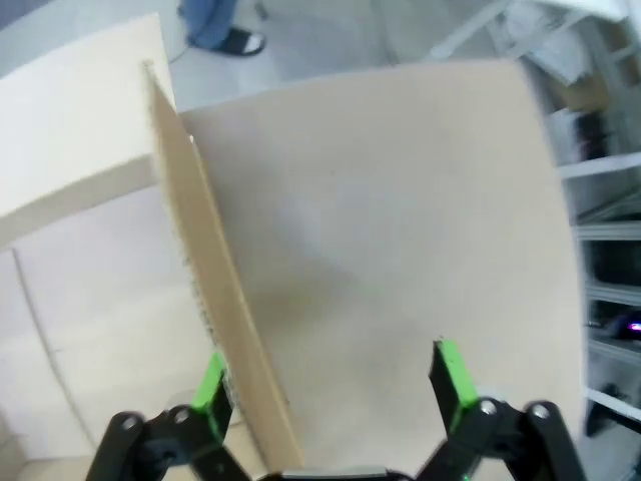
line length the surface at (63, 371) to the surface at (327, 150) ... 35.6cm
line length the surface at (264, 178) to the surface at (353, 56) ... 111.1cm
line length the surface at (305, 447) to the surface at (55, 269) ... 31.7cm
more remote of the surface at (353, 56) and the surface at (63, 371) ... the surface at (353, 56)
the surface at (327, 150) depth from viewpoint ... 33.8cm
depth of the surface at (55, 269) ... 29.0cm
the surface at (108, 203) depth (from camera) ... 29.9cm
